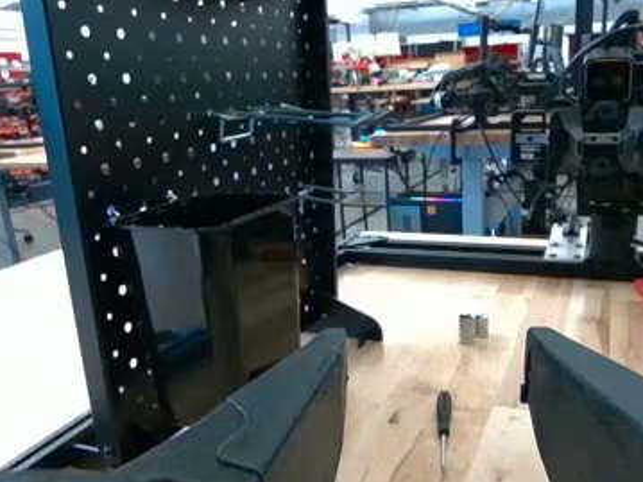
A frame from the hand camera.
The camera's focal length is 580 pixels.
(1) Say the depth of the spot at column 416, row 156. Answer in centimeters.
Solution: 272.4 cm.
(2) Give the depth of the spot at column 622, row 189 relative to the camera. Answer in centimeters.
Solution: 64.9 cm.
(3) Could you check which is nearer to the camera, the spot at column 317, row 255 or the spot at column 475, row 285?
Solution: The spot at column 317, row 255.
